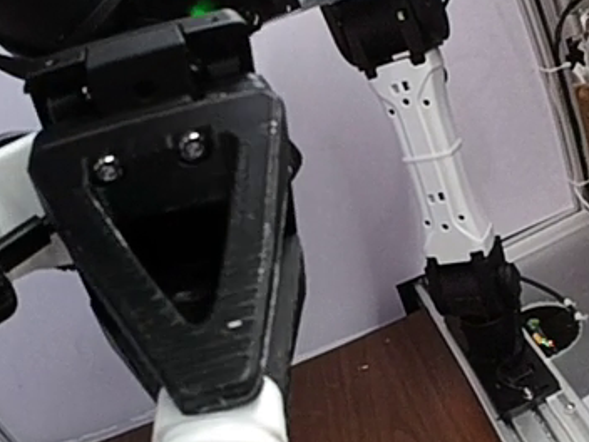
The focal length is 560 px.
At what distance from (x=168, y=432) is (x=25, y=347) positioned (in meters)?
0.811

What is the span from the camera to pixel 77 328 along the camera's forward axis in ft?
2.574

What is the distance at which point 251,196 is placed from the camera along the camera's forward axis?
0.120 meters

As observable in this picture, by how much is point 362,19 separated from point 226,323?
16.20 inches

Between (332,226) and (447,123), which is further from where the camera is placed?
(332,226)

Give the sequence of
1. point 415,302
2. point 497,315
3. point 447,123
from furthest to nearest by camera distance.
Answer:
point 415,302 > point 497,315 > point 447,123

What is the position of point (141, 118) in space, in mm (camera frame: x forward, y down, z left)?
(134, -26, 37)

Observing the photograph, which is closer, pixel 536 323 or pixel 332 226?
pixel 536 323

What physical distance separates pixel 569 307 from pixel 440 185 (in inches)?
9.86

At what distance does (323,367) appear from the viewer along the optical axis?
2.364 ft

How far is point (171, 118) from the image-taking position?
134 millimetres

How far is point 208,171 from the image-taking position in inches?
5.27

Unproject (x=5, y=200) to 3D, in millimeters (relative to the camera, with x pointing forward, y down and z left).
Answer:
(157, -8, 88)

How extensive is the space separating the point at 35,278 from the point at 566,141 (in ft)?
2.571

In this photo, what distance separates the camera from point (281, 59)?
68.3 cm

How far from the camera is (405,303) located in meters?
0.804

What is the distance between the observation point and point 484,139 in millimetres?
734

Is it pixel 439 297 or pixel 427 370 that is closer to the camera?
pixel 439 297

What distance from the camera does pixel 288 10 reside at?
0.283 m

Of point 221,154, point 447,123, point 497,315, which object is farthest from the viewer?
point 497,315

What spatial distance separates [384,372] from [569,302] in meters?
0.239

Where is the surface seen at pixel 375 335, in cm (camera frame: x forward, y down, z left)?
(73.4, 15.0, -10.9)

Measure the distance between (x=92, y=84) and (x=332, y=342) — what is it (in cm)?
71.8
